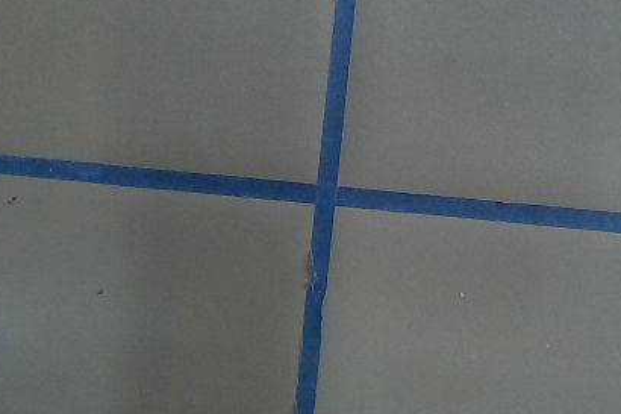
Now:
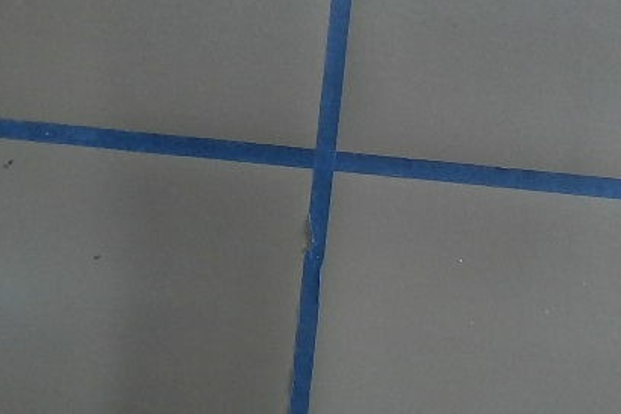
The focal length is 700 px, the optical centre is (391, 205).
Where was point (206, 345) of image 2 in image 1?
[209, 379]
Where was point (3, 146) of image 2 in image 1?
[7, 182]
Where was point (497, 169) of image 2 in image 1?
[498, 203]
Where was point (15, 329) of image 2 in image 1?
[20, 364]
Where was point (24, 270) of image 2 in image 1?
[29, 306]
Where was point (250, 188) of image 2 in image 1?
[252, 224]
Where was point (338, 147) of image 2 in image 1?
[339, 183]
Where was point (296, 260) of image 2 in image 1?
[298, 295]
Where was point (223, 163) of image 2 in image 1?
[225, 198]
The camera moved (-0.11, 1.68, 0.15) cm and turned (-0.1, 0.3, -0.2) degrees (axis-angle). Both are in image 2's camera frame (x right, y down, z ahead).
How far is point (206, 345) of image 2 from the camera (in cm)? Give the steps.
Match in image 1: (209, 379)
Lens distortion: small
Corrected for the turn = (209, 379) rotated by (0.1, -0.3, 0.2) degrees = (205, 377)
Disparity in y = 377 − 345 = 32 px
Pixels from centre = 377 − 205 = 172 px
Depth = (focal length × move down − pixels from centre × move ahead) / disparity = (700 × 1.68 − 172 × 0.15) / 32 = (1176 − 25.8) / 32 = 1150.2 / 32 = 35.9 cm
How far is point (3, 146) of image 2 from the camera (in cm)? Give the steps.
Match in image 1: (7, 182)
Lens distortion: small
Corrected for the turn = (7, 182) rotated by (0.1, -0.3, 0.2) degrees = (2, 179)
Disparity in y = 179 − 146 = 33 px
Pixels from centre = 179 − 205 = -26 px
Depth = (focal length × move down − pixels from centre × move ahead) / disparity = (700 × 1.68 − (-26) × 0.15) / 33 = (1176 − (-3.9)) / 33 = 1179.9 / 33 = 35.8 cm
